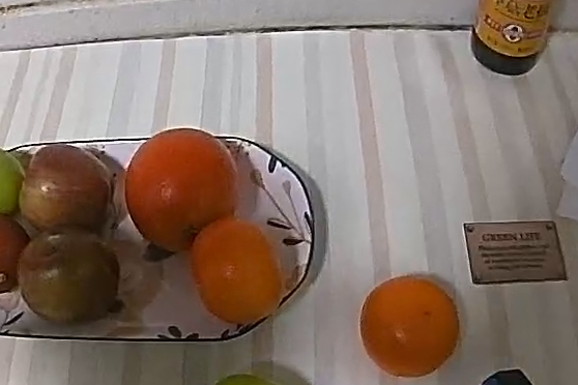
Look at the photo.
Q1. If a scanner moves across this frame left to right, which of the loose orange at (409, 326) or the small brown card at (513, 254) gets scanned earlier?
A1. the loose orange

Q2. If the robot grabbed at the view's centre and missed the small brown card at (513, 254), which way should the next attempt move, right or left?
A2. right

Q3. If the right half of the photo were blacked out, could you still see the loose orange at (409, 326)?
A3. no

